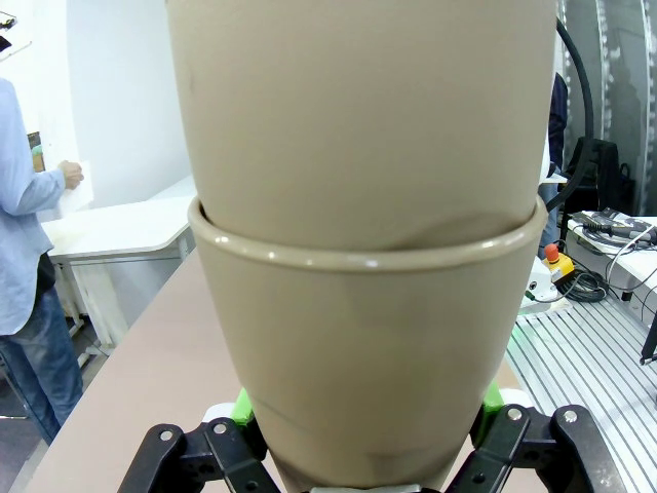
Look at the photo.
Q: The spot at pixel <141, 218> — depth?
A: 1.322 m from the camera.
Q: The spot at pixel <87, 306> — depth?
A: 1.947 m from the camera.
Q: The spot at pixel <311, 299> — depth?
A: 0.062 m from the camera.
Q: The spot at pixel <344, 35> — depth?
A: 0.043 m from the camera.
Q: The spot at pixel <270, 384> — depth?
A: 0.079 m from the camera.
